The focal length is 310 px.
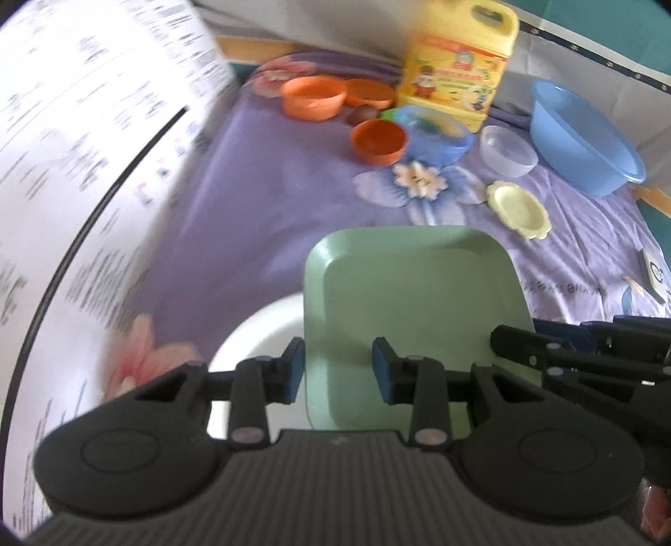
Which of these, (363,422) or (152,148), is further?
(152,148)

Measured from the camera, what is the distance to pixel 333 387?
0.156 meters

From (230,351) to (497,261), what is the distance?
0.196 m

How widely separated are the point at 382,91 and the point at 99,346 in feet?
1.703

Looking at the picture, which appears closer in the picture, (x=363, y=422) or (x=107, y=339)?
(x=363, y=422)

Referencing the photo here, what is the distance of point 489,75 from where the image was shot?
13.99 inches

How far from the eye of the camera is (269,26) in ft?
1.343

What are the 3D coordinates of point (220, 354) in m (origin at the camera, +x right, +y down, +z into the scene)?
(-0.083, 0.059, 0.204)

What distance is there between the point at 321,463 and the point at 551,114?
0.533 m

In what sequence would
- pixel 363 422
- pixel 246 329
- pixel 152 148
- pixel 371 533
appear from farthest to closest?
pixel 152 148
pixel 246 329
pixel 363 422
pixel 371 533

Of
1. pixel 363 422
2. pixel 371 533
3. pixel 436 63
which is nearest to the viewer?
pixel 371 533

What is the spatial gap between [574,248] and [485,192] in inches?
5.85

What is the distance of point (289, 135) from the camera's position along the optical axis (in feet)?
1.254

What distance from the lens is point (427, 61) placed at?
356 millimetres

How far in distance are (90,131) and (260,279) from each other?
25.8 cm

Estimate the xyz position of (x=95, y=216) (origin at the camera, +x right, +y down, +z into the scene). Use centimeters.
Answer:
(-24.0, -5.3, 23.6)

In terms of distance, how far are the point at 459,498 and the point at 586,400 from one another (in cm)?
7.5

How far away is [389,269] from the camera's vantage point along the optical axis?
19.5 cm

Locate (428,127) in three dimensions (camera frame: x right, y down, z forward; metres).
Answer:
(0.131, -0.207, 0.406)

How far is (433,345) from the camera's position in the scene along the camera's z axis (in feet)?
0.551

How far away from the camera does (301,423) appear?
0.636ft

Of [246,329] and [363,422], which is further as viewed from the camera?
[246,329]

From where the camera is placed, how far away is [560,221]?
1.161 feet
